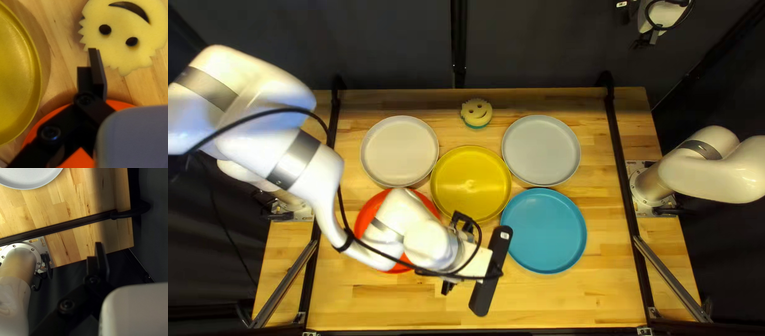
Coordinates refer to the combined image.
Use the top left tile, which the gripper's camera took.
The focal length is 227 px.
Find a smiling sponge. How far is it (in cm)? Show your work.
Location: (134, 21)
Edge pixels: (86, 3), (159, 49)
Size in the image = √((159 − 86)² + (49 − 3)²) = 86 px
Physical size ≈ 9.8 cm
Distance = focal length × physical size ÷ size in the image = 227 × 9.8 ÷ 86 = 25.9 cm
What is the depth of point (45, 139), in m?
0.091
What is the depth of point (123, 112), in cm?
7.9
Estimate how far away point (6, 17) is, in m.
0.303
